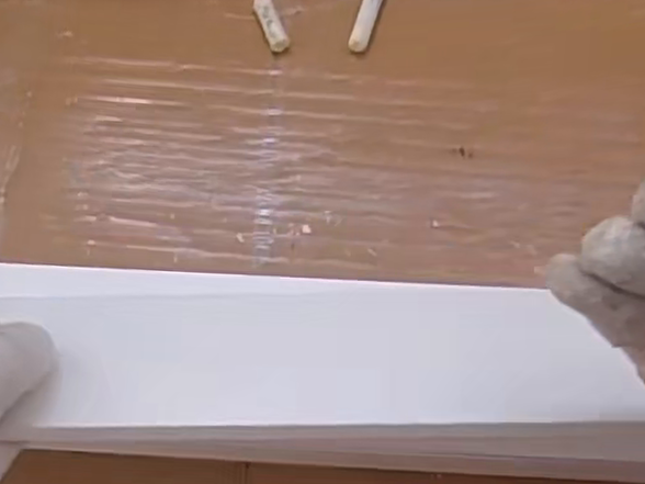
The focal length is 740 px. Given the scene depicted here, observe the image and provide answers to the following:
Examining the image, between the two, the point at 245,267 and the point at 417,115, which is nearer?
the point at 245,267

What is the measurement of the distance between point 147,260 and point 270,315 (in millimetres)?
129

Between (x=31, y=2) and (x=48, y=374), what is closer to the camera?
(x=48, y=374)

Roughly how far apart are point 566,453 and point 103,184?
0.308 meters

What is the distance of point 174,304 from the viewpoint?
346 millimetres

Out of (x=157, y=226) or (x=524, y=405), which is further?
(x=157, y=226)

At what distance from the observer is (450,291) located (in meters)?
0.349

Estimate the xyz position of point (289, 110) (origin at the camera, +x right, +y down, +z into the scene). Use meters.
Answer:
(-0.024, -0.090, 0.505)

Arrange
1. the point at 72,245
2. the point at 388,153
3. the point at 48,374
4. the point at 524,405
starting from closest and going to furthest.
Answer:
the point at 48,374
the point at 524,405
the point at 72,245
the point at 388,153

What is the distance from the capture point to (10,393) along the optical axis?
271 millimetres

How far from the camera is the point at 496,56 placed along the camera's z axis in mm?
531

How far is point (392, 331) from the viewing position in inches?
13.93

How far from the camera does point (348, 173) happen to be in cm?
48.7

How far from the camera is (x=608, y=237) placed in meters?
0.235

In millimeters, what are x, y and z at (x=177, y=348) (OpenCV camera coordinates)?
(-69, 50, 344)

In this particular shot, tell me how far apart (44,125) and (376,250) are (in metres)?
0.235

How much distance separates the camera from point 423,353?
0.349 metres

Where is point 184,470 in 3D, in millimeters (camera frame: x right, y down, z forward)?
(-76, 124, 401)

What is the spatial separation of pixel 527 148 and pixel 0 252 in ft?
1.135

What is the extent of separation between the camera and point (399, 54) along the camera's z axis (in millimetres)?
525

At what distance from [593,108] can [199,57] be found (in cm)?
27.2

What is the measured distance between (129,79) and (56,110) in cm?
5.5

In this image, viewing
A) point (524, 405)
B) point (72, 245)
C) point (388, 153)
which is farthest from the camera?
point (388, 153)
